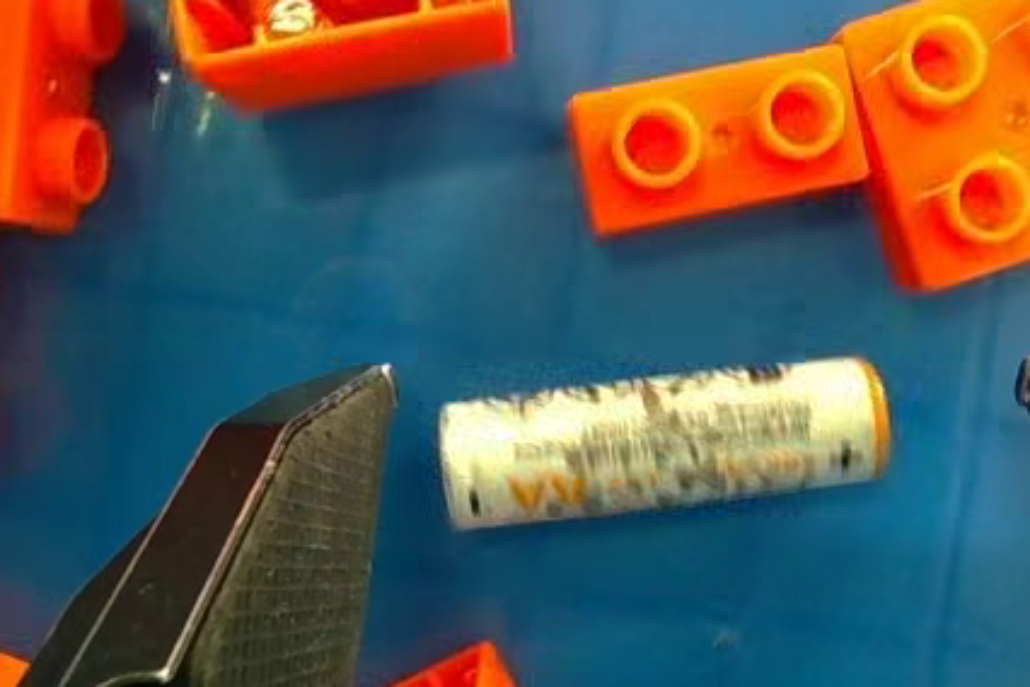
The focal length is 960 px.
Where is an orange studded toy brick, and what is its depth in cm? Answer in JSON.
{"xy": [1011, 124], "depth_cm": 10.7}
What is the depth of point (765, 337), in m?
0.12
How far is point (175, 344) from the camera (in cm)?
11.0
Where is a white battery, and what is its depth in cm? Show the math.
Position in the image: (656, 443)
Edges: (444, 468), (888, 415)
Apparent size = √((888 - 444)² + (468 - 415)²) = 447 px
Real size ≈ 5.0 cm
Depth = focal length · real size / apparent size = 960 · 5.0 / 447 = 10.7 cm
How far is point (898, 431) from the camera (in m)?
0.12
